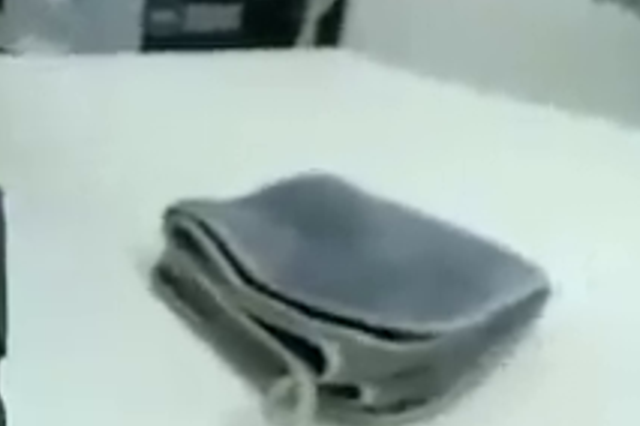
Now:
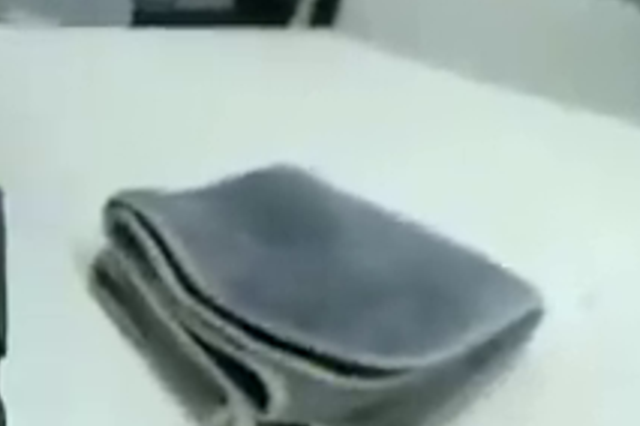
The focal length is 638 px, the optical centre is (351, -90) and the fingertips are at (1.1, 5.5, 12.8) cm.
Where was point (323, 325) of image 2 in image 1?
[365, 300]
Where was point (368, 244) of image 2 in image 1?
[395, 234]
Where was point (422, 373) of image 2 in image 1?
[450, 338]
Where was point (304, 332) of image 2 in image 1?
[349, 307]
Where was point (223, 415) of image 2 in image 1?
[285, 383]
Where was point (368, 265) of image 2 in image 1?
[397, 251]
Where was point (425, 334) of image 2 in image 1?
[451, 304]
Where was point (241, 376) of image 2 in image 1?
[299, 346]
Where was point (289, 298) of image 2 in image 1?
[335, 280]
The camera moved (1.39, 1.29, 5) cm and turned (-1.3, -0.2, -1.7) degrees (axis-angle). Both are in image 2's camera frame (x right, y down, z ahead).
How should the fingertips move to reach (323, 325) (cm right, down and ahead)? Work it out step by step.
Match in image 1: (365, 300)
Lens distortion: too large to triangulate
Depth by eye ≈ 22.1 cm
Right of the camera ≈ -1.2 cm
Down from the camera ≈ 17.0 cm
From the fingertips = (right, down, depth) − fingertips = (-1.2, 17.0, 22.1) − (1.1, 5.5, 12.8) = (-2.3, 11.5, 9.3) cm
Between the fingers? no
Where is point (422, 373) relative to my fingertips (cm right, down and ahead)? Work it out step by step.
Match in image 1: (450, 338)
Lens distortion: too large to triangulate
Depth by eye ≈ 20.1 cm
Right of the camera ≈ 2.8 cm
Down from the camera ≈ 18.2 cm
From the fingertips = (right, down, depth) − fingertips = (2.8, 18.2, 20.1) − (1.1, 5.5, 12.8) = (1.7, 12.7, 7.3) cm
Between the fingers? no
